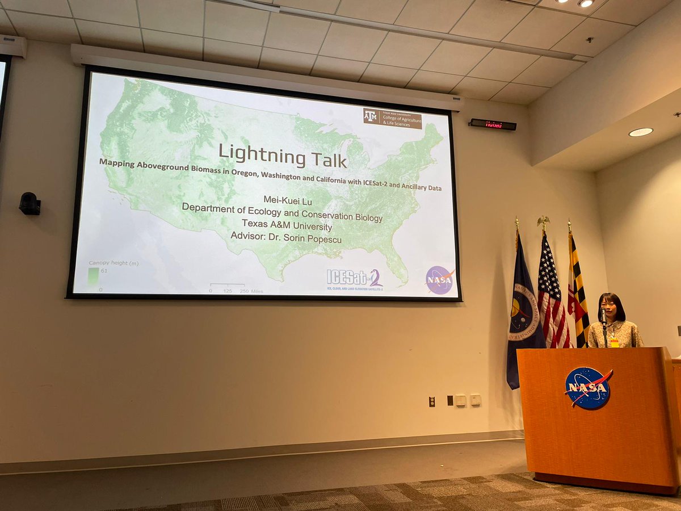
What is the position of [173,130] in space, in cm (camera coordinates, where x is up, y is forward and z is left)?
(105, 422, 141)

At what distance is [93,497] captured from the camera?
2910 mm

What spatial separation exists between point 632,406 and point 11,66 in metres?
5.01

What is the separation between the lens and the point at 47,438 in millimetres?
3625

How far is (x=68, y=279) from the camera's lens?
3834mm

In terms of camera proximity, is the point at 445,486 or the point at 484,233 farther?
the point at 484,233

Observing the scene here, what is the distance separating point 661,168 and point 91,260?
505 centimetres

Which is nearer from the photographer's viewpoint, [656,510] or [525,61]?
[656,510]

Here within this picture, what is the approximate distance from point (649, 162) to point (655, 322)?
4.99ft

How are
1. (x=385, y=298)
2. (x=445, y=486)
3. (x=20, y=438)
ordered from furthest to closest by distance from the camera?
(x=385, y=298) > (x=20, y=438) > (x=445, y=486)

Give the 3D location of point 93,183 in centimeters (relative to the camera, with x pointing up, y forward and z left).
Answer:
(58, 398, 197)

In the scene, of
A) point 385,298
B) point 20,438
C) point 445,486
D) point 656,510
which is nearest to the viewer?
point 656,510

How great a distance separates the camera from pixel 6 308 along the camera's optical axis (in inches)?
147

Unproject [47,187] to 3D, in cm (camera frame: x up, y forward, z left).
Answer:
(53, 392, 230)

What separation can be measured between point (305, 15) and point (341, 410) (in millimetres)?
3212

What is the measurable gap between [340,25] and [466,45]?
111cm

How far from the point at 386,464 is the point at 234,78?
342cm

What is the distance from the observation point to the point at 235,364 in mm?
4078

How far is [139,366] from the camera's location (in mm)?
3883

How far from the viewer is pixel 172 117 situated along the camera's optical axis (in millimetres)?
4238

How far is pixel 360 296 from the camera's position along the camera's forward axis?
443 cm

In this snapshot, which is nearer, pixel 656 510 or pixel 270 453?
pixel 656 510

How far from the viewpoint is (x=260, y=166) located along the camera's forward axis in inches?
171
